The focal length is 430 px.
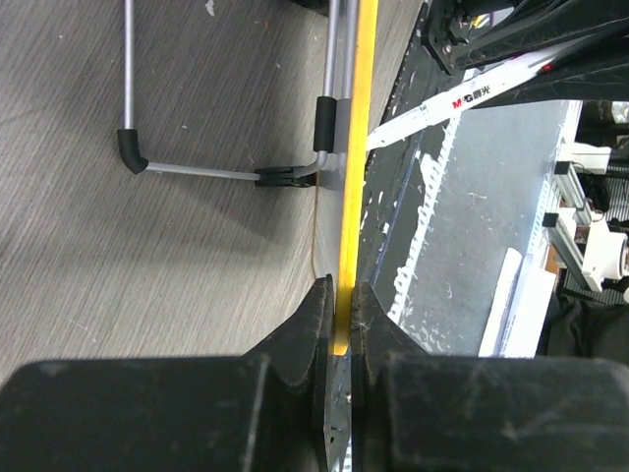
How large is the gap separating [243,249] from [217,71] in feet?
0.42

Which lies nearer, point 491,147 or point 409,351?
point 409,351

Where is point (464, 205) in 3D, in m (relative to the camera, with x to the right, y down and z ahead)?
(0.202, -0.042, 0.557)

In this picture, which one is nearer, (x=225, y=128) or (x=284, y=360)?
(x=284, y=360)

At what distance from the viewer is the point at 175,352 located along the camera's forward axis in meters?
0.29

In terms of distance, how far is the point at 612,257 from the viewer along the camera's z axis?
36.82 inches

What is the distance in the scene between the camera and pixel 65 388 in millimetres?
35

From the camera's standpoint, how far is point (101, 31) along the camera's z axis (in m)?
0.25

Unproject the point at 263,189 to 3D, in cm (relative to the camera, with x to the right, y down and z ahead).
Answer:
(-3.8, -3.6, 33.3)

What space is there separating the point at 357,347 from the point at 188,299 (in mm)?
234

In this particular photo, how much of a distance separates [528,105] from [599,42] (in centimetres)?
61.3

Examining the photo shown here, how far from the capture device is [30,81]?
22.7 centimetres

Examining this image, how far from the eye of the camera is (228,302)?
1.052 ft

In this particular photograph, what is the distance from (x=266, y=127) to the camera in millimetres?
329

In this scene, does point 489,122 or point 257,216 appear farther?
point 489,122

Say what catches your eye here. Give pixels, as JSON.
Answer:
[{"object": "wire stand", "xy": [225, 172]}]

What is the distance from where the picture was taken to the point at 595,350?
0.97 m

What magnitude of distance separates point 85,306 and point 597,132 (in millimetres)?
3506
